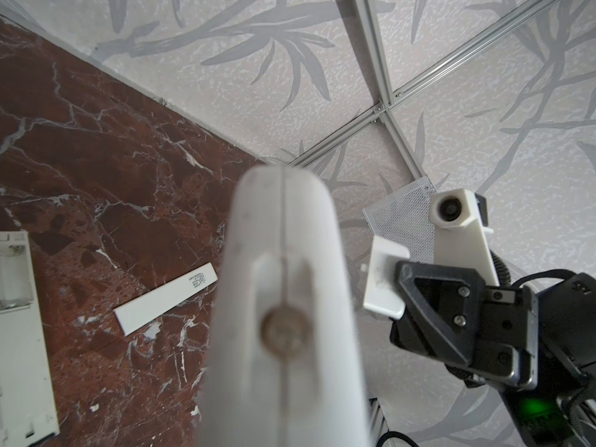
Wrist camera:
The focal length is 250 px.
Quick one: depth of pixel (141,120)? Report lengths in millimeters. Return JSON.
Answer:
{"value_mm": 396}
Quick one: depth of pixel (346,127)? Report lengths in millimeters. Return JSON.
Answer:
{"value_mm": 827}
Quick one: depth of pixel (82,402)? Report lengths in millimeters. Return JSON.
Answer:
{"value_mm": 207}
Quick one: depth of pixel (380,246)? Report lengths in millimeters. Return JSON.
Answer:
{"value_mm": 184}
Quick one: depth of pixel (235,326)? Report lengths in millimeters. Return JSON.
Answer:
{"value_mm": 48}
Quick one: depth of pixel (513,302)? Report lengths in millimeters. Return JSON.
Answer:
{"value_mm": 194}
